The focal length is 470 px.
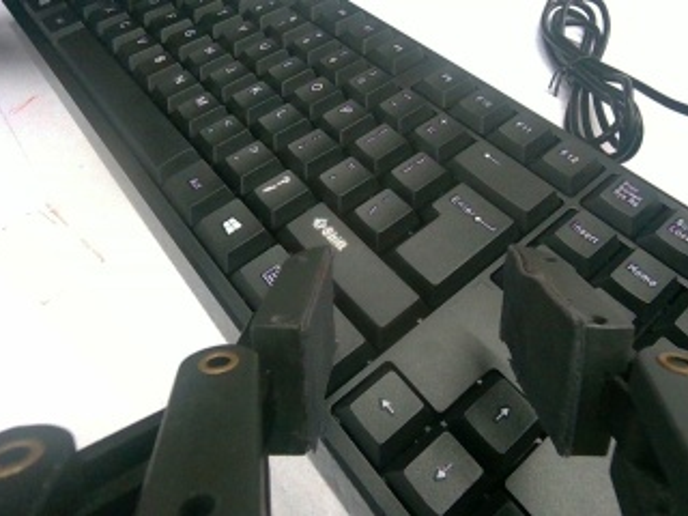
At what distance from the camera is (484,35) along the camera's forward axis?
232mm

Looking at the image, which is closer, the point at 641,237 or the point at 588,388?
the point at 588,388

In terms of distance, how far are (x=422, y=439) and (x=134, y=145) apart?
143 millimetres

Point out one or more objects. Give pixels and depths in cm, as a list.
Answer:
- arrow keys (443, 474): 10.1 cm

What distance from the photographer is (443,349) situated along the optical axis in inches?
4.72

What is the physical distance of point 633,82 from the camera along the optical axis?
166mm

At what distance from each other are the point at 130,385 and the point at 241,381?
9.1 cm

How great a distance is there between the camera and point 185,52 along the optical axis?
20.4 cm

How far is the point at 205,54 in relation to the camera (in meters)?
0.20

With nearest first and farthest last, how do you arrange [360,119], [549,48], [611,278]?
[611,278] → [360,119] → [549,48]

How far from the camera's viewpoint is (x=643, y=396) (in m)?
0.06

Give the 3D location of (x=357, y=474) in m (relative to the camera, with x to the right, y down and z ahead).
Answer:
(0.003, 0.049, 0.106)

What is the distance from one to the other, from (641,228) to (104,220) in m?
0.18

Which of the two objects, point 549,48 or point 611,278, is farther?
point 549,48

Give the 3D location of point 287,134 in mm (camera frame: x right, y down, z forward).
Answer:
(-20, -44, 167)

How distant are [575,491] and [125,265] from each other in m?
0.15

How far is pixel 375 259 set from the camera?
0.440 ft

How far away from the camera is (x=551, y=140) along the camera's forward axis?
156mm
